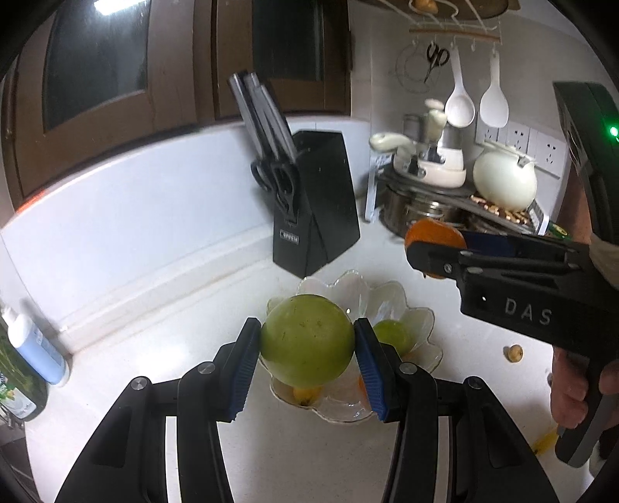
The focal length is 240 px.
The estimated depth of the spot at x=321, y=327 from the camera is 10 cm.
Relative to the camera, the spot at x=382, y=136 sits at a depth of 31 cm.
The nearer to the camera, of the spot at x=271, y=424 and the spot at x=290, y=74, is the spot at x=271, y=424.
Measured in 3D, the distance from the spot at x=455, y=201 to the spot at x=271, y=424 is 48 cm.
For the spot at x=163, y=201 versus the spot at x=455, y=201, closer to the camera is the spot at x=163, y=201.
From the viewpoint of this photo, the spot at x=114, y=249 is 27 cm away.
